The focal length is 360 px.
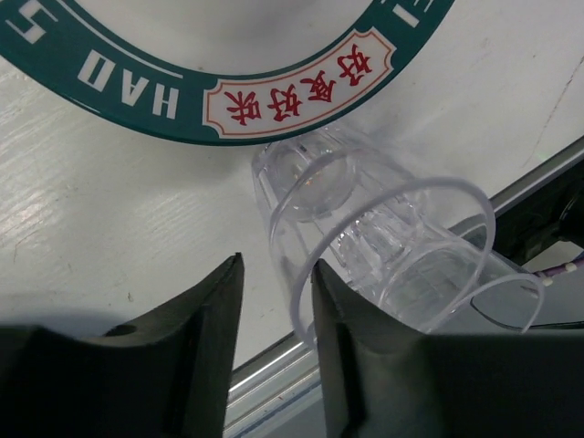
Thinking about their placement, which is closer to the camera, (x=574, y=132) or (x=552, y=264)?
(x=574, y=132)

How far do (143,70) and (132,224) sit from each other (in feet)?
0.254

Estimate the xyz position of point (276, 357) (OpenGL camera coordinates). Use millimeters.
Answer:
(-11, -106, -279)

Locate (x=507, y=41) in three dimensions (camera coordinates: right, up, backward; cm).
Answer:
(12.2, 10.1, -19.8)

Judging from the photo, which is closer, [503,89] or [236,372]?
[503,89]

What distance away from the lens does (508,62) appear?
20.6 centimetres

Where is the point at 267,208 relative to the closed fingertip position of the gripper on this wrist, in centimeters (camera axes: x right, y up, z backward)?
(-0.7, 2.5, -5.1)

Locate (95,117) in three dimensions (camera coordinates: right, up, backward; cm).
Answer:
(-8.1, 4.3, -14.7)

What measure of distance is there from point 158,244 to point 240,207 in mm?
48

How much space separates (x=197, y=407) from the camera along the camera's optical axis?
81 millimetres

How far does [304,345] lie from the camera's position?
0.922 ft

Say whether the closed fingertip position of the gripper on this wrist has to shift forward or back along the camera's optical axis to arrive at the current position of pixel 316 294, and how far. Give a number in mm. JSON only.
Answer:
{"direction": "back", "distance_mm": 30}

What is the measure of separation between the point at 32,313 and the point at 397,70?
0.218m

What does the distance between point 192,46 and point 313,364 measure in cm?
25.7

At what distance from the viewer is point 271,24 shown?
144mm

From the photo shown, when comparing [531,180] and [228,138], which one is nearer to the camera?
[228,138]

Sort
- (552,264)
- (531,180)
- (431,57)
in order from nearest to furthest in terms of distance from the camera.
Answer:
(431,57), (531,180), (552,264)

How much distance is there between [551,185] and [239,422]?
1.064 ft

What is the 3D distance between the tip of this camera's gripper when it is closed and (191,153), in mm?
68

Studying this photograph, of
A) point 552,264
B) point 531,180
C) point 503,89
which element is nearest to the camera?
point 503,89

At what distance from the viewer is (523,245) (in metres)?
0.303

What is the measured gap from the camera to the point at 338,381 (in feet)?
0.220

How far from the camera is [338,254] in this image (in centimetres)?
23.7

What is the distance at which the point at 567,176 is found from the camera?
278 millimetres

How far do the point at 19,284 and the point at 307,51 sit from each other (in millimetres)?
177

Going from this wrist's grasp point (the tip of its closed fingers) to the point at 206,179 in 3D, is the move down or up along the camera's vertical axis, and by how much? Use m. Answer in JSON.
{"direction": "up", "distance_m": 0.039}

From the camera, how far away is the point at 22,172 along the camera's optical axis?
148 mm
